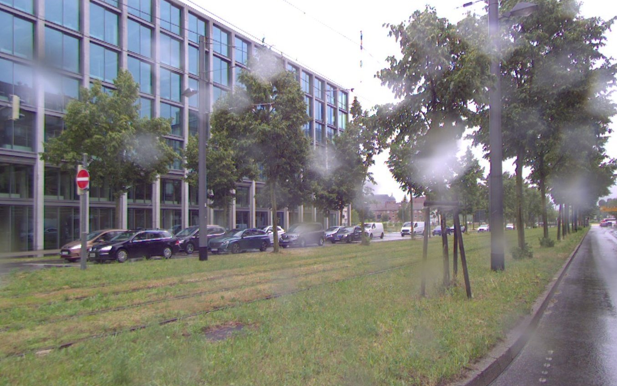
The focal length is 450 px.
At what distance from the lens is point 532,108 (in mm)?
15743

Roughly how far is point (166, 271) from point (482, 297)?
29.5 feet

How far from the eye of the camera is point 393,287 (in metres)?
8.77

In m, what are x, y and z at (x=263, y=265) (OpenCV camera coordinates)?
(-1.46, 2.23, 14.35)

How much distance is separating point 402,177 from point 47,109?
96.4 feet

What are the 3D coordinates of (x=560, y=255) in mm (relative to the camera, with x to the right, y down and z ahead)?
(9016, 2157, 15953)

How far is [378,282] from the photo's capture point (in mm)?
9696

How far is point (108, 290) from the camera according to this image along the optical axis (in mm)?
9515

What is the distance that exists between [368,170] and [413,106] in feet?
72.0

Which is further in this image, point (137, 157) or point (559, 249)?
point (137, 157)

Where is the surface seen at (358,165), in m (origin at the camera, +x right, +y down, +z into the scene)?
(3.34, -1.77, 30.41)

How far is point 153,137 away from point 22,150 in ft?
40.6

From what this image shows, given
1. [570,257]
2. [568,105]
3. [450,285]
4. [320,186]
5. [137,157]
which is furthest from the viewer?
[320,186]

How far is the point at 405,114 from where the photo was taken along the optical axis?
8825 mm

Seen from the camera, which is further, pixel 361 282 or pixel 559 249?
pixel 559 249

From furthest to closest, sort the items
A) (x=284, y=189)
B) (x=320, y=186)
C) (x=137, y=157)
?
(x=320, y=186)
(x=284, y=189)
(x=137, y=157)

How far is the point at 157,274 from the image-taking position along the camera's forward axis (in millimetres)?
12496

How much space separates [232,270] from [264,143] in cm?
916

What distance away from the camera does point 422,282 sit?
9482mm

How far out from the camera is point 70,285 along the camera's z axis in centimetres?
1032

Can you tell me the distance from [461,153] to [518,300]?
175 ft

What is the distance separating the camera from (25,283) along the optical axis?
1015 centimetres

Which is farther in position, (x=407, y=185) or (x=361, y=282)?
(x=407, y=185)
